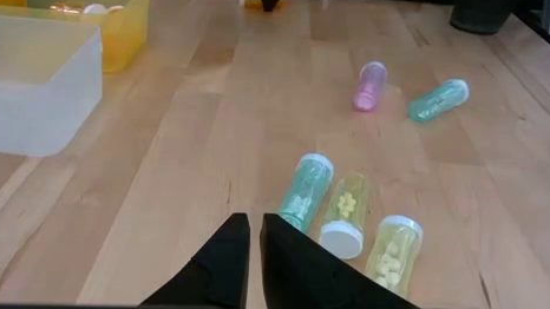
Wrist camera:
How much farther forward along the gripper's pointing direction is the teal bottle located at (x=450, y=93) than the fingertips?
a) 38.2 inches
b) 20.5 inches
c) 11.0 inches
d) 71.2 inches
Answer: c
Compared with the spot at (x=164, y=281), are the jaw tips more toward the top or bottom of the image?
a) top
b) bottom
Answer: a
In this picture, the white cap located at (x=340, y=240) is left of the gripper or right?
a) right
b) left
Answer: a
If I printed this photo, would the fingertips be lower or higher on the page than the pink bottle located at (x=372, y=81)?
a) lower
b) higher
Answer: a
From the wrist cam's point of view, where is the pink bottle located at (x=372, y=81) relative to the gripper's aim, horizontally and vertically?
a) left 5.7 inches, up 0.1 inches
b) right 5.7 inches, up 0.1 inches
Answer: b
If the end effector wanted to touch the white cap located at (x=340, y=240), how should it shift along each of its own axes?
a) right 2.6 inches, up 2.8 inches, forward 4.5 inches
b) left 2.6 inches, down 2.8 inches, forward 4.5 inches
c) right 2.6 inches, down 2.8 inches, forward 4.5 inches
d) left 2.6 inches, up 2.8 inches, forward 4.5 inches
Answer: c
